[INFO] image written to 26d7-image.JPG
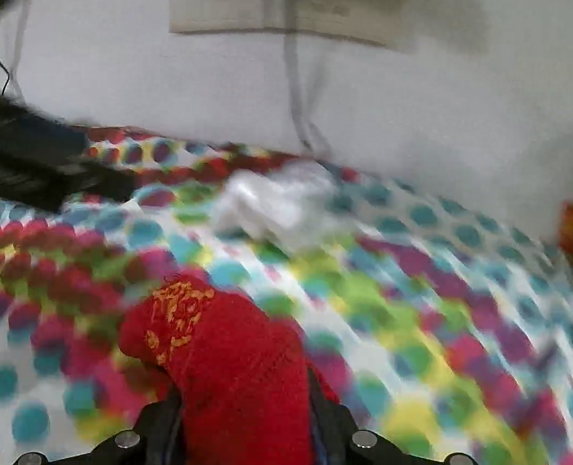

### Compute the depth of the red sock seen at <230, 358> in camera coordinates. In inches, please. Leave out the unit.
3.4

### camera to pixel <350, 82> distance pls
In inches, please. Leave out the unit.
9.2

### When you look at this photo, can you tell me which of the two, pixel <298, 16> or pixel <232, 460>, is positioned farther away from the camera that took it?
pixel <298, 16>

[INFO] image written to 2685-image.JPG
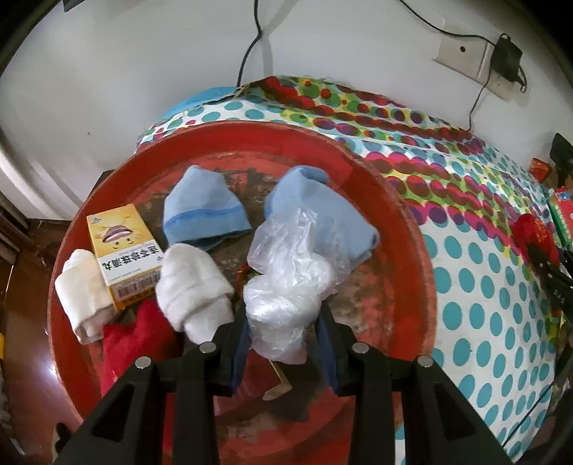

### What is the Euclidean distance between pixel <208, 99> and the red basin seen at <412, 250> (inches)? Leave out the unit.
12.0

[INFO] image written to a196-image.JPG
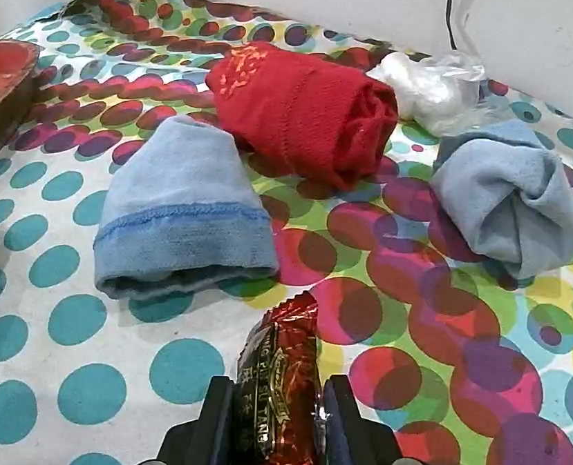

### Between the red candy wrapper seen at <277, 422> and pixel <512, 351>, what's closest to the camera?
red candy wrapper seen at <277, 422>

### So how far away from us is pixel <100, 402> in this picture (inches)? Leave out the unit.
4.8

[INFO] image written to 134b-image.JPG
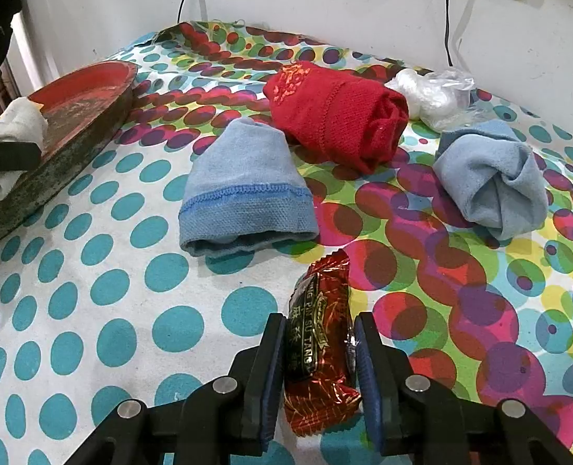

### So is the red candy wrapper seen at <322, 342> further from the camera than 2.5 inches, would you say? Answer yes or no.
yes

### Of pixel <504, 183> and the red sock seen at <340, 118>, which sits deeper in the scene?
red sock seen at <340, 118>

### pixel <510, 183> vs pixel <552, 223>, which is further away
pixel <552, 223>

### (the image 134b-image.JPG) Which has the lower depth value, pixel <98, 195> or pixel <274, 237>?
pixel <274, 237>

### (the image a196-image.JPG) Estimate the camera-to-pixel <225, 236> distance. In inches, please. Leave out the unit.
5.5

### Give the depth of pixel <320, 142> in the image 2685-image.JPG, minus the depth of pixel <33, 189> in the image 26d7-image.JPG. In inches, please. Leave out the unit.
3.4

